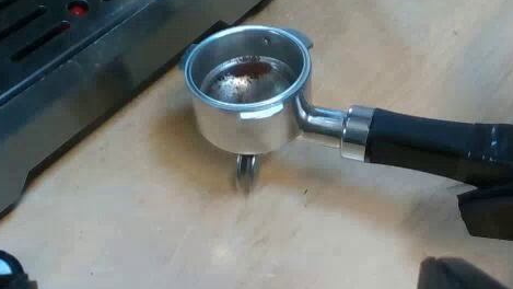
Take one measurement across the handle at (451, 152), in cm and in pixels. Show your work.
Actual span ~ 2.3 cm
Edges: (449, 176), (455, 123)
Span in pixels = sqrt((455 - 449)**2 + (176 - 123)**2) = 53 px
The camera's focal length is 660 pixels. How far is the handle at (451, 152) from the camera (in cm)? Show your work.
Depth = focal length * actual span / span in pixels = 660 * 2.3 / 53 = 28.6 cm
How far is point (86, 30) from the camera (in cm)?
33.0
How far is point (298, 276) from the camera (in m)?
0.327
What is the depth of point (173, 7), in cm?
35.6
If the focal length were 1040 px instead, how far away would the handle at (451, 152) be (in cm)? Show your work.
Depth = focal length * actual span / span in pixels = 1040 * 2.3 / 53 = 45.1 cm
